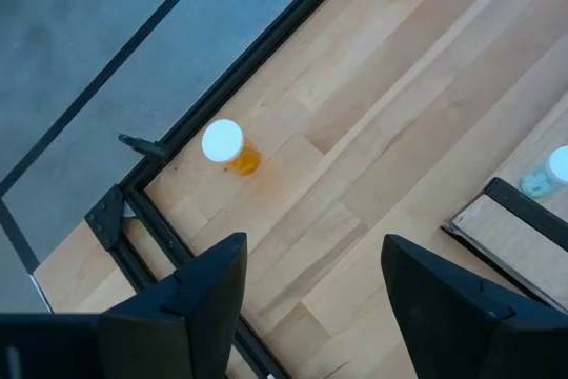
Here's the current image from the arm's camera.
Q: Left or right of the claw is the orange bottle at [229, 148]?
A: left
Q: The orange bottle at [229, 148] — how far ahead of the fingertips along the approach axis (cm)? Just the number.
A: 24.3
